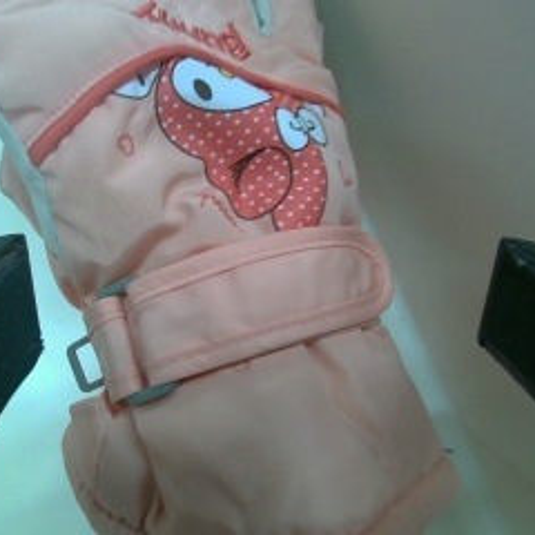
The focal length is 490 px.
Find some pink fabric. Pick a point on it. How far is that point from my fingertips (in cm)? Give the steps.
Where the fingertips would meet: at (270, 276), depth ≈ 11.2 cm
Pink fabric: at (166, 108), depth ≈ 10.1 cm
Forward = object depth - fingertip depth = 10.1 - 11.2 = -1.1 cm
Right of the fingertips ≈ -2.3 cm
Down from the fingertips ≈ -3.5 cm
Distance = √(forward² + right² + down²) = √((-1.1)² + (-2.3)² + (-3.5)²) = 4.3 cm
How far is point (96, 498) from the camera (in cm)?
10.2
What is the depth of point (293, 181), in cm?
10.7
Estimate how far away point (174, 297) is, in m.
0.095
